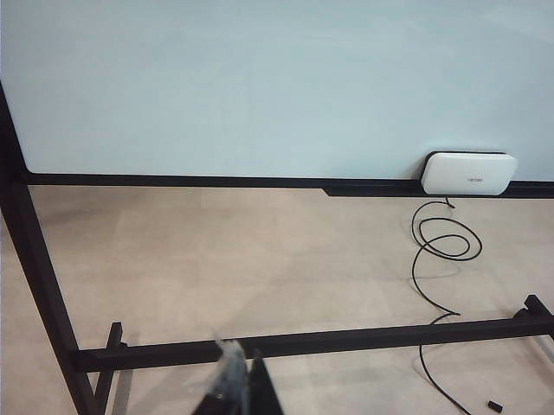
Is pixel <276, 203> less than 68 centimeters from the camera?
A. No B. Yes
A. No
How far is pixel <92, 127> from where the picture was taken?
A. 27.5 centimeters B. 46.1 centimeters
B. 46.1 centimeters
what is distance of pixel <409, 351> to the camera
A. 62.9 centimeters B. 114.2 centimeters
B. 114.2 centimeters
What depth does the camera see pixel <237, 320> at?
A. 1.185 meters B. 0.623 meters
A. 1.185 meters
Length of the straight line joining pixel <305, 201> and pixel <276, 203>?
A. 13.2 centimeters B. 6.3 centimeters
A. 13.2 centimeters
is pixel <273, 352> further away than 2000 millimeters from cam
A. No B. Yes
A. No
